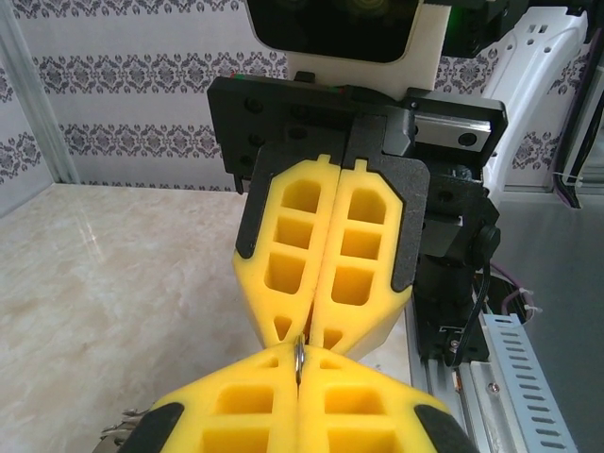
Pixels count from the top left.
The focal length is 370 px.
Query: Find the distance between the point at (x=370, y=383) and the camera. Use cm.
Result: 7.2 cm
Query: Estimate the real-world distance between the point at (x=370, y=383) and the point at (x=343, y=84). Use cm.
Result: 10.6 cm
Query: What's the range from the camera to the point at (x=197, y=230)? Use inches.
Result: 24.0 in
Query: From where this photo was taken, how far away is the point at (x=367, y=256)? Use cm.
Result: 11.2 cm
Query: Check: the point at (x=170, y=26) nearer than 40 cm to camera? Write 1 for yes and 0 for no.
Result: 0
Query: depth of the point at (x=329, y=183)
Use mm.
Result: 114 mm
